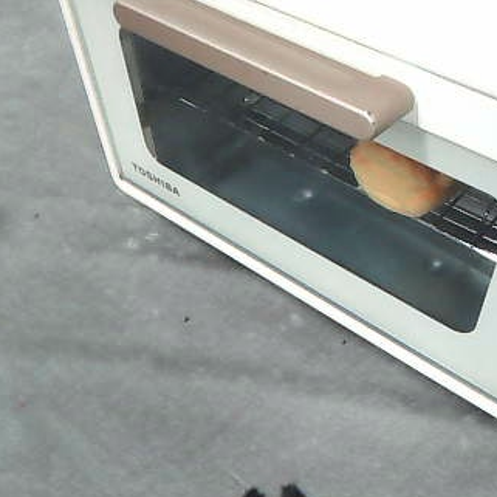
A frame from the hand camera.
| estimated width of the handle | 24 mm |
| Euclidean the bread at (400,180)–the handle at (265,62) | 91 mm |
| the bread depth from viewpoint | 324 mm |
